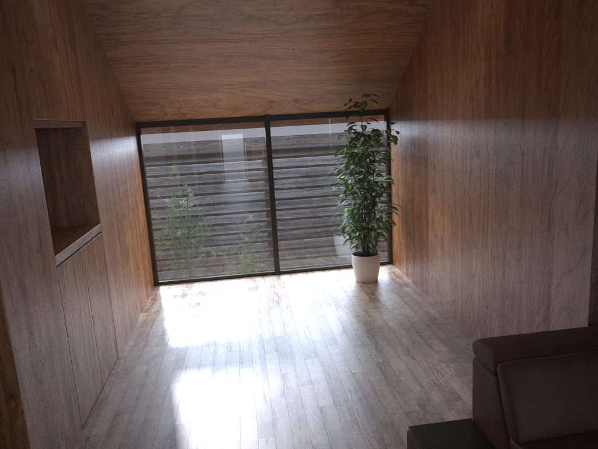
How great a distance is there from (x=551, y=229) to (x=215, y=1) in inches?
100

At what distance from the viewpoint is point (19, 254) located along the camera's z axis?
2.09 meters

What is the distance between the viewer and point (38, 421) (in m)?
2.14

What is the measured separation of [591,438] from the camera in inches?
73.0

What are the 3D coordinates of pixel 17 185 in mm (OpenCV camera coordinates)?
(-1189, -172, 2125)

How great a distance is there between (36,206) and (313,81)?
274 cm

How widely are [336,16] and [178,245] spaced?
257 cm

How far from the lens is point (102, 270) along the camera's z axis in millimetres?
3264

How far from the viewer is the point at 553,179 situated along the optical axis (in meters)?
2.46

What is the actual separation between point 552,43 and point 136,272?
3384mm

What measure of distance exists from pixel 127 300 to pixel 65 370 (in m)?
1.39

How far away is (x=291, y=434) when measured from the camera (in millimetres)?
2514

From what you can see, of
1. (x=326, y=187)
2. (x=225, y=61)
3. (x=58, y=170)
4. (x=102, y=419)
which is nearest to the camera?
(x=102, y=419)

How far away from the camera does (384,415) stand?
8.62 ft

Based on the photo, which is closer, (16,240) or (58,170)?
(16,240)

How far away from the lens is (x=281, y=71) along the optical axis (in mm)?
4267

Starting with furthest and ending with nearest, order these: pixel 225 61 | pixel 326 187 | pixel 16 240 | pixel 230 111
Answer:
pixel 326 187, pixel 230 111, pixel 225 61, pixel 16 240

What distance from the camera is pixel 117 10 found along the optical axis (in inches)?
136

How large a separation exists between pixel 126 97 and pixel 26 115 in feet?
7.15

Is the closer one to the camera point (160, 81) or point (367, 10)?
point (367, 10)

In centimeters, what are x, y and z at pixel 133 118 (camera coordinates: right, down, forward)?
(-156, -97, 464)

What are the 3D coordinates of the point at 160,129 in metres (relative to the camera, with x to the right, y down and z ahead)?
(-1.35, -0.90, 4.78)

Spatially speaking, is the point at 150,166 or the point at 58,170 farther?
the point at 150,166
